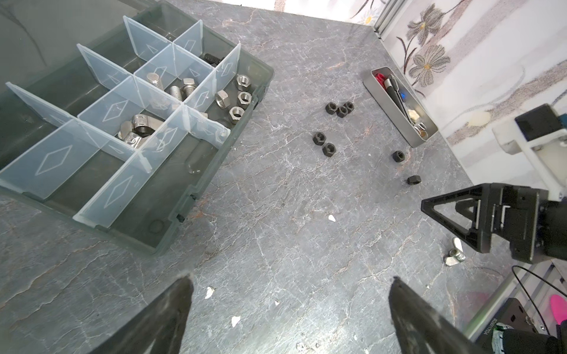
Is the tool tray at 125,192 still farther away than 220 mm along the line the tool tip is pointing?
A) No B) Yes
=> A
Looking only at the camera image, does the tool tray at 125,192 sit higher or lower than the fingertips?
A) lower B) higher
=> B
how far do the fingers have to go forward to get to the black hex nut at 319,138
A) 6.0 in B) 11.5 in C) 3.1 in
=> B
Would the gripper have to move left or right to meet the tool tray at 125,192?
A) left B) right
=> A
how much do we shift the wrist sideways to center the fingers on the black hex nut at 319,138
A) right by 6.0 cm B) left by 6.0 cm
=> A
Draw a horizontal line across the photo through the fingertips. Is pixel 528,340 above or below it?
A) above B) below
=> B
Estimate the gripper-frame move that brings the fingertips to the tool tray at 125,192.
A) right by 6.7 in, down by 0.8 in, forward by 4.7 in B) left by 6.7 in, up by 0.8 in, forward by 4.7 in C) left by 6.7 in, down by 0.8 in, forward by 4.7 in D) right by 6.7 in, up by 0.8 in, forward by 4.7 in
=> C
